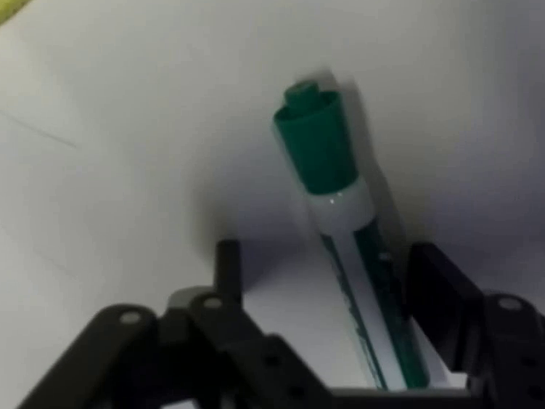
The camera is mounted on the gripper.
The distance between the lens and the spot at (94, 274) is 16.7 centimetres.
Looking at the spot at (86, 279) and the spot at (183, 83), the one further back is the spot at (86, 279).
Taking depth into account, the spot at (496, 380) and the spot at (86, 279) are 12.2 centimetres apart.
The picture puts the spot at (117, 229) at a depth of 16.0 centimetres.
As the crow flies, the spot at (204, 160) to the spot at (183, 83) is 2.3 centimetres.
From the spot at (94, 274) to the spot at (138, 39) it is 7.6 centimetres.
